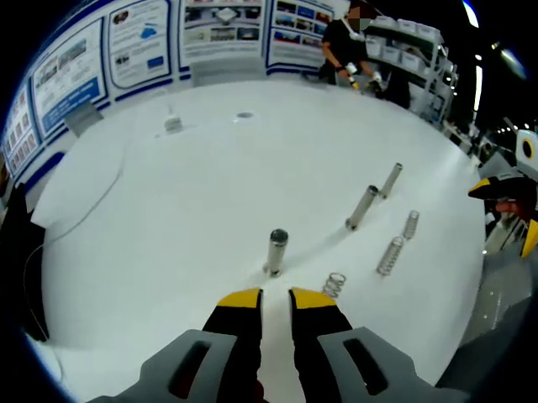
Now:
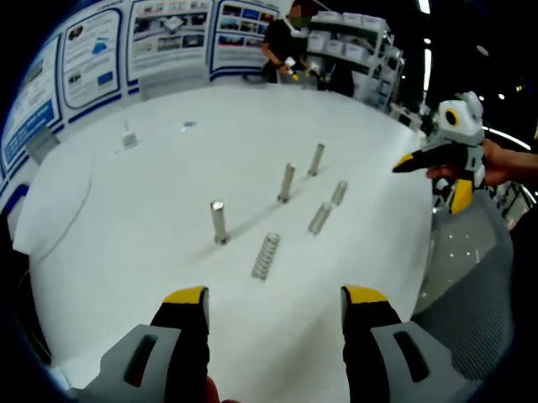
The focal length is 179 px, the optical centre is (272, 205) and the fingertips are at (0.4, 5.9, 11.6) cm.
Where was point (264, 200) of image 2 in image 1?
[324, 223]
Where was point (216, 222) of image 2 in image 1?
[271, 255]
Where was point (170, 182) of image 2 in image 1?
[215, 182]
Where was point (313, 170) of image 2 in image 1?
[384, 193]
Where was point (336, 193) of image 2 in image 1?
[408, 226]
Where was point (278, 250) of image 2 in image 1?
[342, 292]
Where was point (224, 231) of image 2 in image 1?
[278, 263]
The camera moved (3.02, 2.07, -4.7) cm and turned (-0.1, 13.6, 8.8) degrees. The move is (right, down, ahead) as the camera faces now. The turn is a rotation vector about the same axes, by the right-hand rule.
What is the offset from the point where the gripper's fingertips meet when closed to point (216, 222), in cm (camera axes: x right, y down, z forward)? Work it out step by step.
Match in image 1: (271, 255)
Lens distortion: small
Corrected for the turn = (271, 255) rotated by (0.1, -13.6, -8.8) degrees = (236, 259)
Parallax in y = 259 − 222 = 37 px
Pixels from centre = 259 − 205 = 54 px
Depth = (focal length × move down − pixels from centre × move ahead) / parallax = (179 × 2.07 − 54 × (-4.7)) / 37 = (370.53 − (-253.8)) / 37 = 624.33 / 37 = 16.9 cm
Right of the camera ≈ -5.5 cm
Down from the camera ≈ 1.6 cm
From the fingertips = (right, down, depth) − fingertips = (-5.5, 1.6, 16.9) − (0.4, 5.9, 11.6) = (-5.9, -4.3, 5.3) cm
Between the fingers? no
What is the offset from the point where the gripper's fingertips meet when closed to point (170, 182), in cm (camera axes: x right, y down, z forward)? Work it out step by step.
Match in image 1: (215, 182)
Lens distortion: too large to triangulate
Depth ≈ 24.7 cm
Right of the camera ≈ -16.0 cm
Down from the camera ≈ -3.7 cm
From the fingertips = (right, down, depth) − fingertips = (-16.0, -3.7, 24.7) − (0.4, 5.9, 11.6) = (-16.4, -9.6, 13.1) cm
Between the fingers? no
